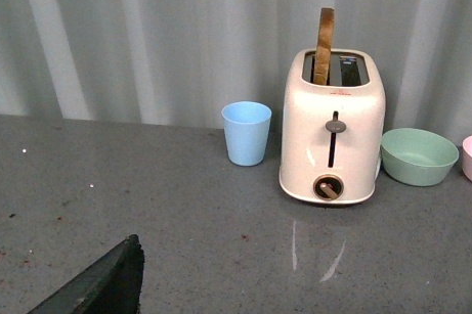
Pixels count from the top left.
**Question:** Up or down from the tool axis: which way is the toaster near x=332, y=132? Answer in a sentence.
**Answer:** In the gripper's frame, pointing straight at the toaster near x=332, y=132 requires the gripper to move down.

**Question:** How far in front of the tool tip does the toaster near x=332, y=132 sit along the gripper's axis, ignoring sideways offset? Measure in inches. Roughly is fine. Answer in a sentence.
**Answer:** To be level with the toaster near x=332, y=132, the gripper must still advance 14 in.

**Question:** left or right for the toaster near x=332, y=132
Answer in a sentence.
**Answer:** For alignment with the toaster near x=332, y=132, the direction of travel is right.

